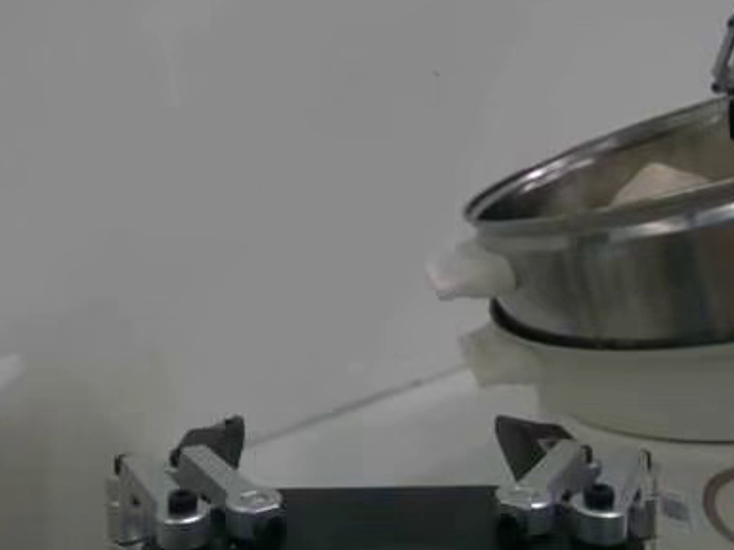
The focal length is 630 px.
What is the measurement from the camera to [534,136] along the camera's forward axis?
704mm

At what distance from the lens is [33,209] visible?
0.67 metres

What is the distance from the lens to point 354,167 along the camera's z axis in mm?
694

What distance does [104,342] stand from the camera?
707mm

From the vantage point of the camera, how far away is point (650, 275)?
299mm

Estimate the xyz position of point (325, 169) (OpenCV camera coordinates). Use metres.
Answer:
(-0.046, -0.115, 0.691)

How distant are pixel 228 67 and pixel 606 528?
2.028ft

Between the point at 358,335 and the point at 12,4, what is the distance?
50.9 centimetres

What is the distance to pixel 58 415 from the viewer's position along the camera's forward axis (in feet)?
2.36

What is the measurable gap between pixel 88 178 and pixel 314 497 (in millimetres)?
595

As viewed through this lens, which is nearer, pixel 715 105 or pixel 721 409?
pixel 721 409

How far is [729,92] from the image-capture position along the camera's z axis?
17.82 inches

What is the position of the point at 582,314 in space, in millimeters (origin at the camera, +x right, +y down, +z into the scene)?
(111, 21, 334)

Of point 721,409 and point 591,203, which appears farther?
point 591,203

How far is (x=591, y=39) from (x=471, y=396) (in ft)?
1.32

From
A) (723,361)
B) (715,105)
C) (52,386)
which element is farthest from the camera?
(52,386)

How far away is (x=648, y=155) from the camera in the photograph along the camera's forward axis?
52.3 centimetres

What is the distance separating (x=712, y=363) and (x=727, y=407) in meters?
0.03

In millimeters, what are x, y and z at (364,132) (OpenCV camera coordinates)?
(-4, -154, 687)

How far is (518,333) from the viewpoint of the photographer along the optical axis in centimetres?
38.6

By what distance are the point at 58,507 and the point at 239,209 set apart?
1.414 ft

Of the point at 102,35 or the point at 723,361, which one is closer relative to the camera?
the point at 723,361

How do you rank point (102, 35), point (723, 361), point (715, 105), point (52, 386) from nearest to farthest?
point (723, 361), point (715, 105), point (102, 35), point (52, 386)
